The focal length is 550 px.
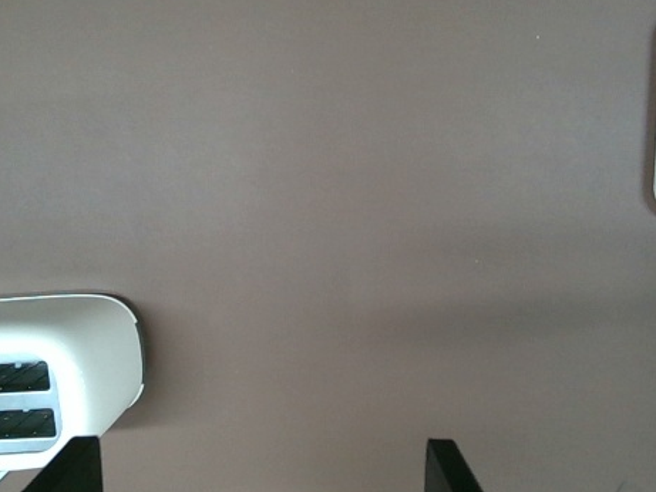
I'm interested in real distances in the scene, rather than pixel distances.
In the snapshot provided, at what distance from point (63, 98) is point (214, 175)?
0.18 metres

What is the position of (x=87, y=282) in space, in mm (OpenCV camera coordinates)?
(-267, 40, 595)

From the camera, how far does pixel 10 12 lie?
1.872 ft

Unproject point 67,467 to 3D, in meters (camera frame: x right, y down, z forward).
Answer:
(-0.063, 0.053, 0.127)

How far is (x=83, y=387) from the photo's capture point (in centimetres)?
44.8

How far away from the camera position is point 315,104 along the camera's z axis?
591mm

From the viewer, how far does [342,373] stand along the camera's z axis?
61.4 centimetres

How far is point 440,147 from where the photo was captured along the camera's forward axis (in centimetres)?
60.0

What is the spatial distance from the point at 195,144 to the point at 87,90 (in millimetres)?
129

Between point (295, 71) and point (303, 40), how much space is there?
33 mm

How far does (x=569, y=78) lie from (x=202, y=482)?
60.1 centimetres

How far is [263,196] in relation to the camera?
596 mm

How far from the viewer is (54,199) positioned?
58.7 centimetres

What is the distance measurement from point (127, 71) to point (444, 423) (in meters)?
0.52

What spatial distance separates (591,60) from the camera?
600 mm

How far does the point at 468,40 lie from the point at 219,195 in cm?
31.0

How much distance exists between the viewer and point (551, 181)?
0.61m

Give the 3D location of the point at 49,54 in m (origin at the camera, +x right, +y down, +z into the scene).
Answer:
(-0.298, -0.204, 0.576)
